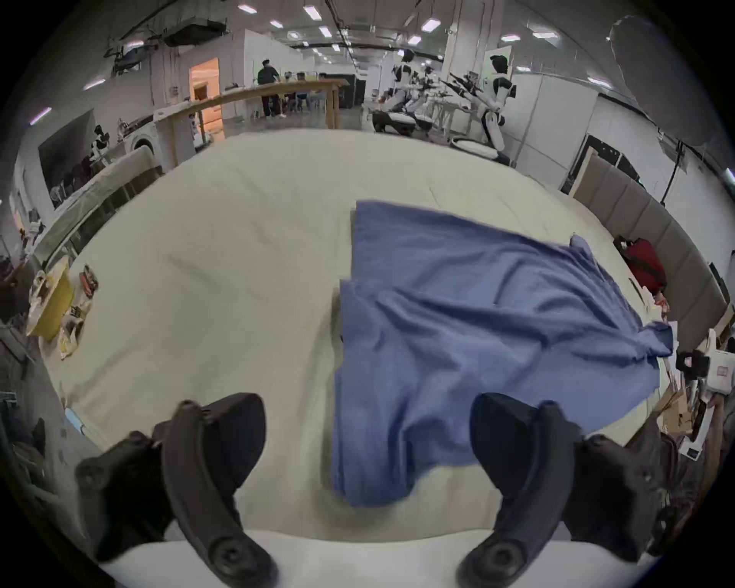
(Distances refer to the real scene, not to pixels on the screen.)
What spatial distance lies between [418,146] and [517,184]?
0.408 meters

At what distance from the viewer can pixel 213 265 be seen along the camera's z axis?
8.75 inches

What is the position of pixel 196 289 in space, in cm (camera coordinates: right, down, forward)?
(-19.5, -0.6, 19.8)

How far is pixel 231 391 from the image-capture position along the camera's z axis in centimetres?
14.1

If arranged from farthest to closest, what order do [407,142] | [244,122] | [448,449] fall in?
[244,122] > [407,142] > [448,449]

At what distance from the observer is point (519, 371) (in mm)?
150

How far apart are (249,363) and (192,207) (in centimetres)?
37.0

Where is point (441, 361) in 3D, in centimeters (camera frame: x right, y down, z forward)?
(5.5, 5.0, 15.3)

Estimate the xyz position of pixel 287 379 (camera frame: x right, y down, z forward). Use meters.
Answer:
(-0.063, 0.067, 0.155)

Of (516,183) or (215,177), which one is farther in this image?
(516,183)

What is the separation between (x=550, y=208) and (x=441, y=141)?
3435 mm

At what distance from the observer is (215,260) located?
0.227 m

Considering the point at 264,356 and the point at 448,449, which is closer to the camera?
the point at 448,449

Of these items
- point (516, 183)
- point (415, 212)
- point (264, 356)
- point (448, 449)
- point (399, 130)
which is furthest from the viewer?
point (399, 130)

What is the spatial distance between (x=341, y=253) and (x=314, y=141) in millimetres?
638

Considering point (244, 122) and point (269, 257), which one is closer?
point (269, 257)

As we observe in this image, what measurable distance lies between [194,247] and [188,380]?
0.648 feet

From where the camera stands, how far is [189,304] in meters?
0.185

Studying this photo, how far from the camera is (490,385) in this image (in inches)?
5.67

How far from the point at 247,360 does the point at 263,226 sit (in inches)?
7.76

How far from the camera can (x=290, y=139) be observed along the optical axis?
0.648m

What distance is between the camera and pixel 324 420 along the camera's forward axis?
0.464ft

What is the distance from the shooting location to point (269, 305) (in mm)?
196
